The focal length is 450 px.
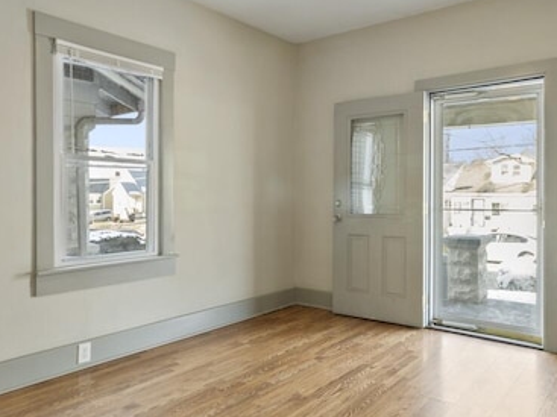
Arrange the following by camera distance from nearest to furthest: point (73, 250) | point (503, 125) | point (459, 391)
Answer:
point (459, 391) → point (73, 250) → point (503, 125)

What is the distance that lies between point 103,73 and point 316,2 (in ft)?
5.95

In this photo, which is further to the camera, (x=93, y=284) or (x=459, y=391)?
(x=93, y=284)

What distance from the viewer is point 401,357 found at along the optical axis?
10.5 feet

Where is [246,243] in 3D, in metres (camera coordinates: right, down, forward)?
(-0.30, 0.34, 4.35)

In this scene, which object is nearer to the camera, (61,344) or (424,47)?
(61,344)

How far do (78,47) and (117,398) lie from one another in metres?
2.24

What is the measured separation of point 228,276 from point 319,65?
237 centimetres

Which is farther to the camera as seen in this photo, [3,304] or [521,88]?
[521,88]

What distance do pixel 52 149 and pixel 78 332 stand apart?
48.5 inches

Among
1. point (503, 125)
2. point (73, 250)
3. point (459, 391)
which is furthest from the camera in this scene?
point (503, 125)

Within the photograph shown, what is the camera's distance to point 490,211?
12.6 feet

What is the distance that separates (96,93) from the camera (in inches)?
127

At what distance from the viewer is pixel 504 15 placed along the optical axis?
3.47 meters

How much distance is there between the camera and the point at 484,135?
3830 mm

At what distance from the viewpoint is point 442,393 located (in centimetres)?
259

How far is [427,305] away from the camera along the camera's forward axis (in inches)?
157

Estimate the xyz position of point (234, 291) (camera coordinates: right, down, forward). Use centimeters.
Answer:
(-40, 78, 422)

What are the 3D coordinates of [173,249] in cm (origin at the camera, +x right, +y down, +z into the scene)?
(-84, 33, 368)

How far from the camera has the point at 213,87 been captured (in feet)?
13.2

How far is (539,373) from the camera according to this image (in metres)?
2.85

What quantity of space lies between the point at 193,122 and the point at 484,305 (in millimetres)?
3027

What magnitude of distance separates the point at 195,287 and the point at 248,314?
0.72 m
